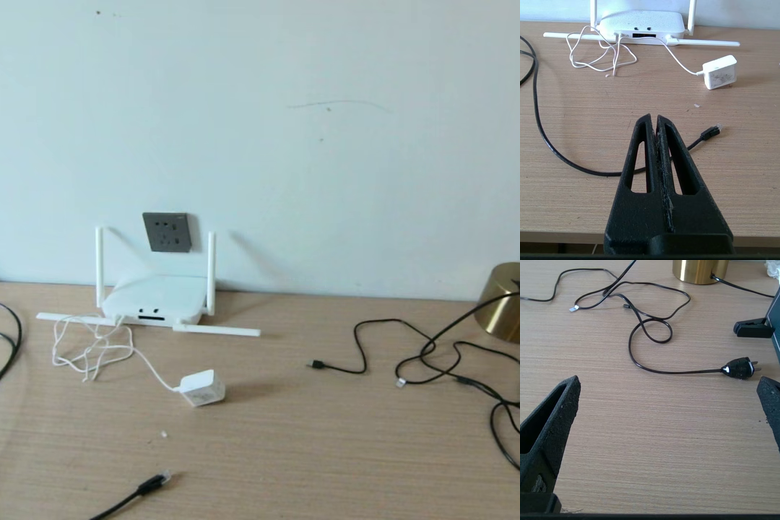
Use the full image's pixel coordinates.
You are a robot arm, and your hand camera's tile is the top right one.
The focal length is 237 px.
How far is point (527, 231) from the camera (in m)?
0.274
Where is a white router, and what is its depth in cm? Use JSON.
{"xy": [641, 26], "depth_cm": 57.1}
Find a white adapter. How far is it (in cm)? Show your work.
Position in the image: (719, 71)
Edges: (703, 77), (736, 67)
Size in the image = sqrt((736 - 703)^2 + (77 - 67)^2) = 34 px
Real size: about 6.0 cm
Distance = focal length * real size / size in the image = 237 * 6.0 / 34 = 41.8 cm
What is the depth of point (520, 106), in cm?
40.4
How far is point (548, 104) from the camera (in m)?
0.410
